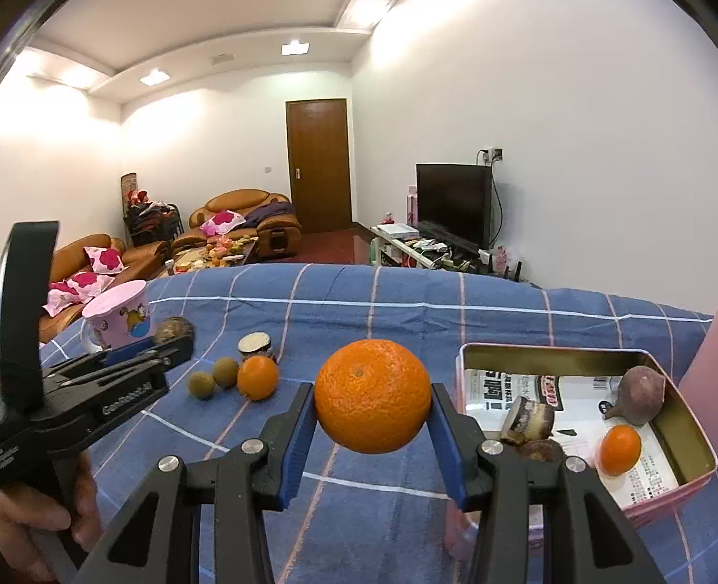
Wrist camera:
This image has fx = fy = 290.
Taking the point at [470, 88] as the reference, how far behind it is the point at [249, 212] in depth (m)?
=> 2.01 m.
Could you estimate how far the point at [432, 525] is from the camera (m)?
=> 0.12 m.
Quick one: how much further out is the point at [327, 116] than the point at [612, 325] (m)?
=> 3.56 m.
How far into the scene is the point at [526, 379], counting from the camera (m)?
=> 0.21 m.
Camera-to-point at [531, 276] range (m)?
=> 1.27 m.
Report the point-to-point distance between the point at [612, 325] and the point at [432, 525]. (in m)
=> 0.26 m.
